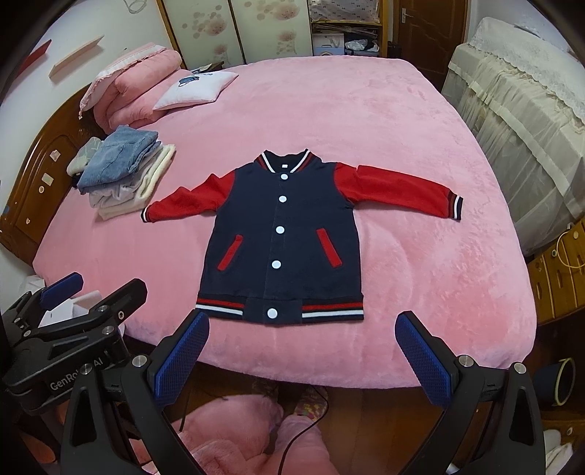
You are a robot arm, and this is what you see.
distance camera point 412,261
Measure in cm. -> ~53.0 centimetres
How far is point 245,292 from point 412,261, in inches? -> ~17.2 inches
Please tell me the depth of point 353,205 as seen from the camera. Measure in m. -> ~0.631 metres
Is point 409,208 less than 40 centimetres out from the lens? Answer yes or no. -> no
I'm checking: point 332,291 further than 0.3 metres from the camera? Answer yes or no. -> yes
